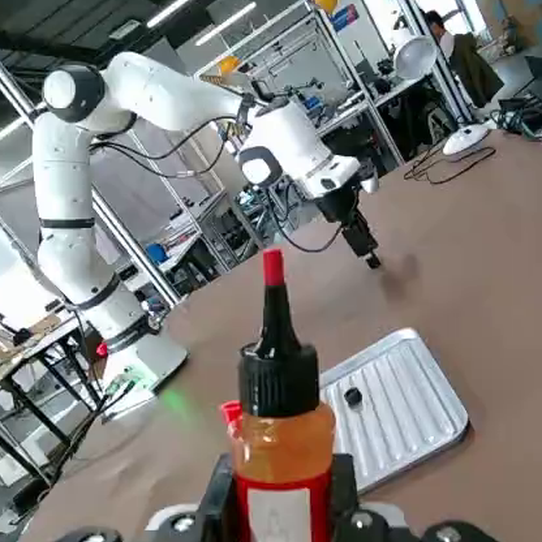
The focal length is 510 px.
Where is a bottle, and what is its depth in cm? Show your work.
Location: (282, 435)
Endpoints: (232, 428), (334, 428)
Size in pixels = 334 - 232 = 102 px
True size ≈ 2.7 cm
Distance = focal length · true size / size in pixels = 510 · 2.7 / 102 = 13.5 cm
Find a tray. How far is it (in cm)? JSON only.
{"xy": [409, 416], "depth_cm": 57.0}
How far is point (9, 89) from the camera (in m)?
1.544
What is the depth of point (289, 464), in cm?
12.5
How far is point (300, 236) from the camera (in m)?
1.601
